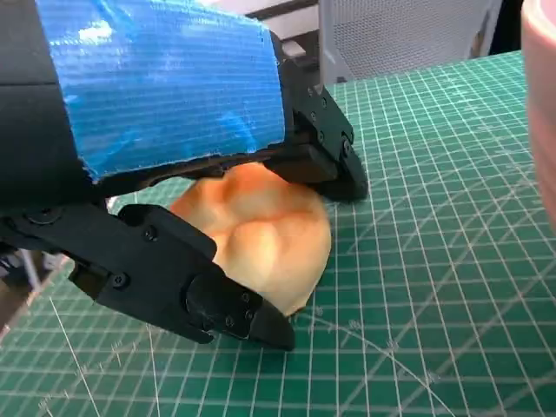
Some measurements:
**distance from camera to pixel (418, 117), in inches? Roughly is fine. Number only.**
10

**What's the depth of pixel (475, 114) in this frame, in inches? Roughly is fine. Number only.**
9

**What's the range from the camera to pixel (36, 319), in inches? Roughly is fine. Number only.**
7

**Any idea how far pixel (36, 319) is from pixel (191, 374), in inches? Roughly is fine. Number only.**
4

